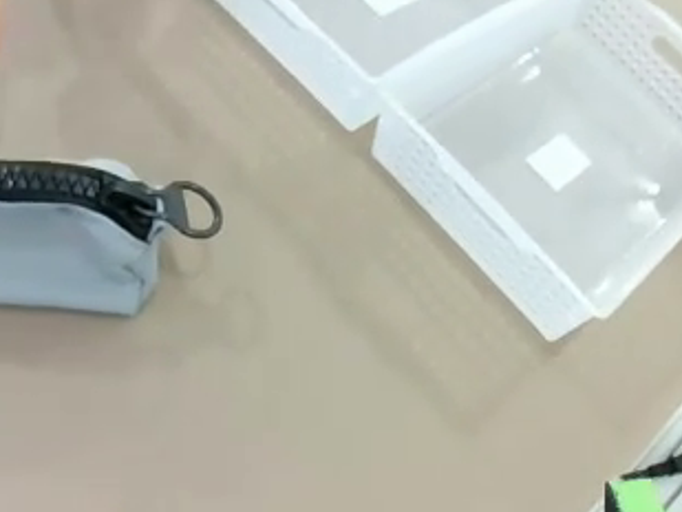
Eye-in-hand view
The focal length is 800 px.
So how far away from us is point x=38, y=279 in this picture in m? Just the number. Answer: 0.471
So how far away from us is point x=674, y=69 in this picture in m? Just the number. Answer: 0.653
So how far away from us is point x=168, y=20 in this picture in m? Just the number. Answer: 0.613
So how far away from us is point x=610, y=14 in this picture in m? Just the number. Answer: 0.673
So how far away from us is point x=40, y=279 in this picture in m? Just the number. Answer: 0.471
